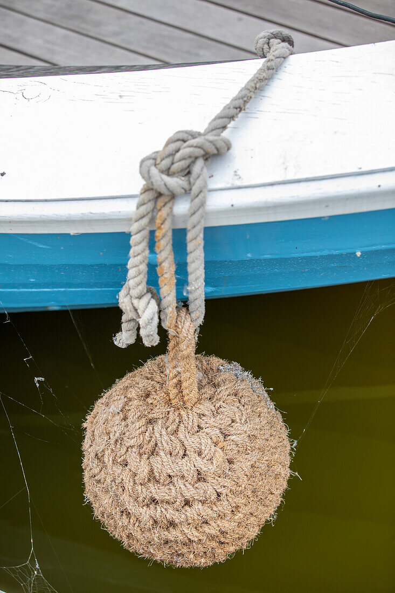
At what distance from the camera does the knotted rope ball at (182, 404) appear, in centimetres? approximately 65.3 centimetres
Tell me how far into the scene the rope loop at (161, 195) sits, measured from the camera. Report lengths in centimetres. approximately 60.0 centimetres
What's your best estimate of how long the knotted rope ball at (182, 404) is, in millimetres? approximately 539 millimetres
